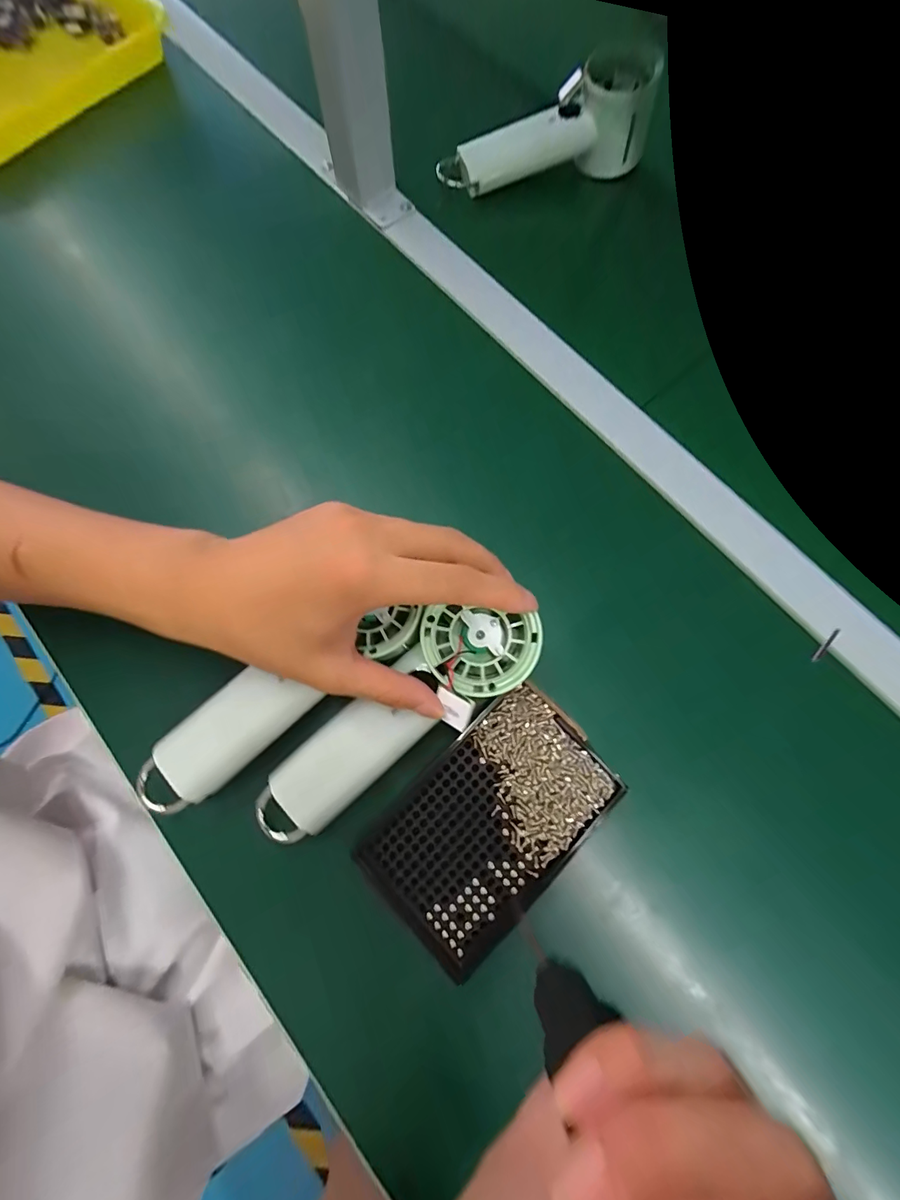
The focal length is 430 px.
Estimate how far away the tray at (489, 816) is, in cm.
24.3
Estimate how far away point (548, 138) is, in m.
0.35
